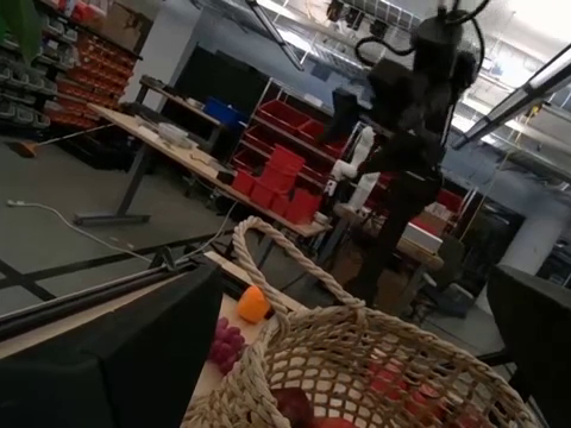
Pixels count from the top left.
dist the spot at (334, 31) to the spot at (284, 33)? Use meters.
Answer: 0.906 m.
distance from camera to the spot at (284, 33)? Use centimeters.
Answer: 511.8 cm.
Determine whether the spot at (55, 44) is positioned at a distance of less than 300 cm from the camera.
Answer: No.
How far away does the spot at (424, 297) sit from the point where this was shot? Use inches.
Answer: 130.2 in.
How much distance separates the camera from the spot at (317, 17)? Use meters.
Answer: 4.514 m.
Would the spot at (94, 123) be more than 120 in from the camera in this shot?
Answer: Yes.
